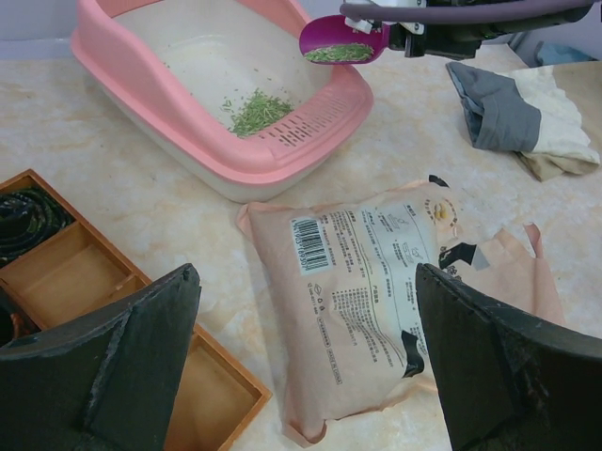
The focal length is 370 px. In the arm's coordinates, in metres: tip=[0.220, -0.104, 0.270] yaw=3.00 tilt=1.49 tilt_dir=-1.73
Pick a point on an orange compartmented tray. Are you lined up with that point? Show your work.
Orange compartmented tray: at (76, 272)
Spot straight below the gripper: (268, 385)
Offset right in the picture ≈ -0.205 m
Offset up in the picture ≈ 0.107 m
Picture right, in the arm's axes = (cos(yaw), sin(yaw)) = (cos(3.00), sin(3.00)) = (-0.990, 0.141)
Picture up, in the arm's axes = (-sin(yaw), cos(yaw)) = (-0.141, -0.990)
Move = offset right × picture right + offset up × picture up = -0.205 × (-0.990, 0.141) + 0.107 × (-0.141, -0.990) = (0.188, -0.135) m
Goal = tip + move = (0.220, -0.104) + (0.188, -0.135) = (0.408, -0.239) m
Length of the move = √(0.188² + (-0.135)²) = 0.231 m
Lined up (within 0.02 m)? 0.231 ≥ 0.02, so no
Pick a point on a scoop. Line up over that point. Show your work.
Scoop: at (324, 32)
Spot straight below the gripper: (268, 385)
Offset right in the picture ≈ 0.037 m
Offset up in the picture ≈ 0.399 m
Picture right, in the arm's axes = (cos(yaw), sin(yaw)) = (cos(3.00), sin(3.00)) = (-0.990, 0.141)
Picture up, in the arm's axes = (-sin(yaw), cos(yaw)) = (-0.141, -0.990)
Move = offset right × picture right + offset up × picture up = 0.037 × (-0.990, 0.141) + 0.399 × (-0.141, -0.990) = (-0.093, -0.390) m
Goal = tip + move = (0.220, -0.104) + (-0.093, -0.390) = (0.127, -0.494) m
Length of the move = √((-0.093)² + (-0.390)²) = 0.401 m
Lined up already (within 0.02 m)? 0.401 ≥ 0.02, so no
